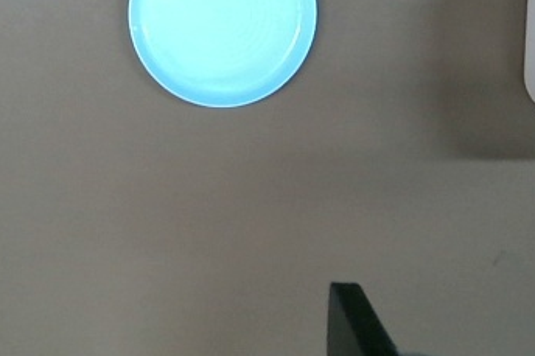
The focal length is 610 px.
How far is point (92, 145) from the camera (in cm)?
64.0
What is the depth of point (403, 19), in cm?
61.4
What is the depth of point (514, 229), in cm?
64.0
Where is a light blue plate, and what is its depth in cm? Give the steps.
Position in the image: (223, 11)
Opposite edges: (129, 13), (316, 13)
Apparent size = 316 - 129 = 187 px
Physical size ≈ 18.6 cm
Distance from the camera = focal length × physical size / apparent size = 610 × 18.6 / 187 = 60.7 cm
